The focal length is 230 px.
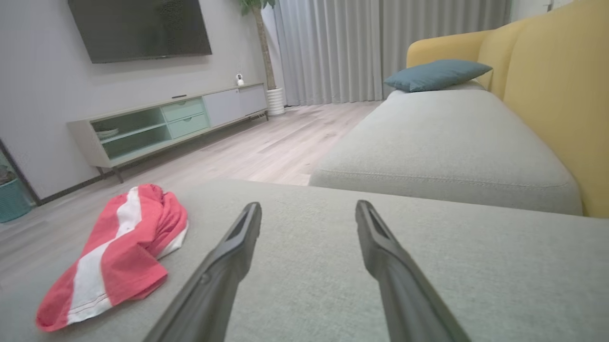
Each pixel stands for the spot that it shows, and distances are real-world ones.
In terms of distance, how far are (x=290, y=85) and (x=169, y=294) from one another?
4320mm

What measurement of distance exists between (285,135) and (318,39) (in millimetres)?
2149

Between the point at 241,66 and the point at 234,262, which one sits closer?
the point at 234,262

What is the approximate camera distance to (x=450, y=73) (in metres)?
1.33

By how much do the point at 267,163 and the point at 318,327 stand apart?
1564mm

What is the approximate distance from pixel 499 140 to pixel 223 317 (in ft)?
2.28

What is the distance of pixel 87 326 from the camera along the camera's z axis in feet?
0.75

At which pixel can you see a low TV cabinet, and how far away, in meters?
(166, 126), 2.068 meters

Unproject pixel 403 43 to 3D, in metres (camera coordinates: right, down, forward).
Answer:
(1.322, -1.964, 3.086)

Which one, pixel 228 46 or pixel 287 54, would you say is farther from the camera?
pixel 287 54

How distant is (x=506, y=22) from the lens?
2.49 m

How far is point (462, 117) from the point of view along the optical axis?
72.3 cm

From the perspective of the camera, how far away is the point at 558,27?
2.017ft

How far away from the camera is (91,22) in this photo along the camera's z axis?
1674mm

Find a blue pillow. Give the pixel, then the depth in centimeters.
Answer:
(435, 73), 136.7 centimeters

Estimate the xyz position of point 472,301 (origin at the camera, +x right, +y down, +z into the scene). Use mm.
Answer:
(134, 90, 183)

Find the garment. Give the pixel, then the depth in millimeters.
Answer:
[126, 242], 274 millimeters

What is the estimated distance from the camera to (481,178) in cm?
44.5

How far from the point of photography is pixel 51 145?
162.0 centimetres

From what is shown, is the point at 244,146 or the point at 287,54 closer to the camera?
the point at 244,146
